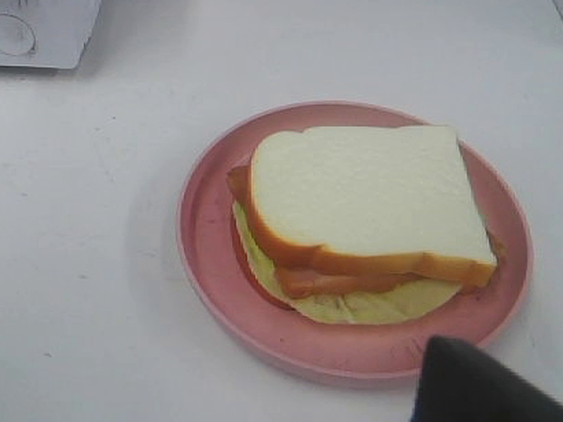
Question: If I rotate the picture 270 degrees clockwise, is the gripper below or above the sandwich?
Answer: Below.

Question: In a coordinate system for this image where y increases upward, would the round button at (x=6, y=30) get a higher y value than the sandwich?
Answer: Yes.

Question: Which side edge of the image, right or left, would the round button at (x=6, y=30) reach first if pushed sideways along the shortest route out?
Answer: Left.

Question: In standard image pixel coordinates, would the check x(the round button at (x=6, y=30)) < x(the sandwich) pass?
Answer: Yes.

